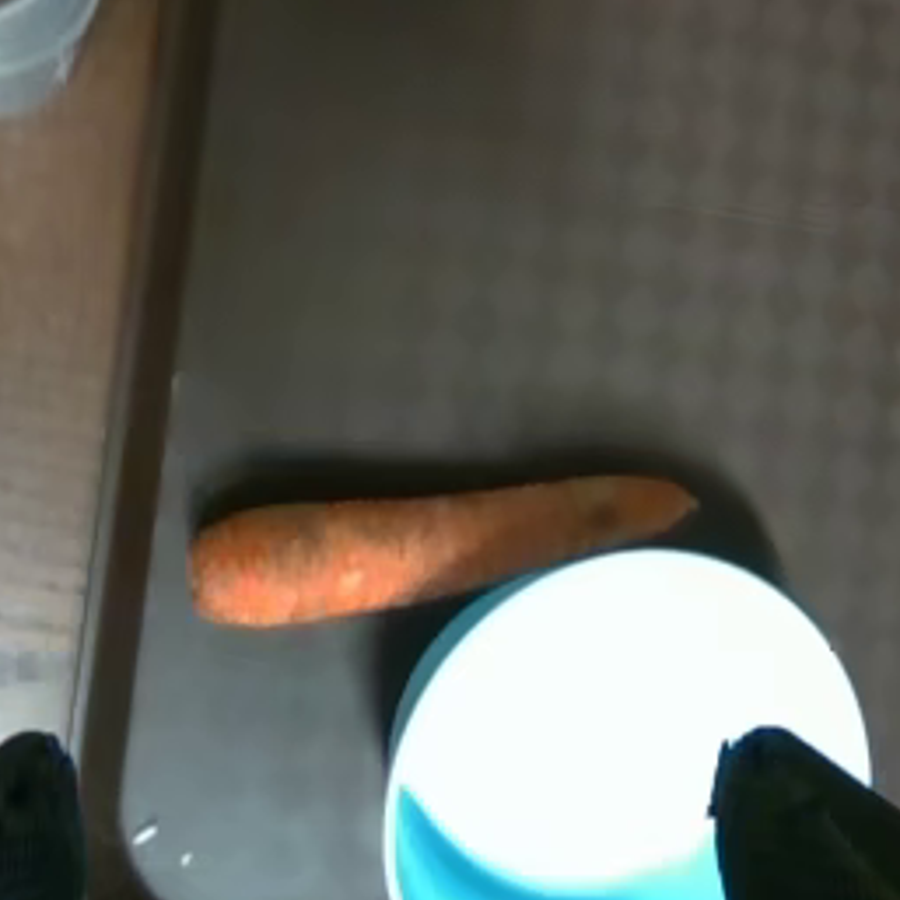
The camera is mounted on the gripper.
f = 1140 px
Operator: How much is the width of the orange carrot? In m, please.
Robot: 0.023 meters.
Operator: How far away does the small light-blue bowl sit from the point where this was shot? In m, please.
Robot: 0.308 meters.
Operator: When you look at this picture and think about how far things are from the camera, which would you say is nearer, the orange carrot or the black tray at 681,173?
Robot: The orange carrot.
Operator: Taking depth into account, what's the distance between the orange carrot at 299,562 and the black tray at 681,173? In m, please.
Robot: 0.149 meters.
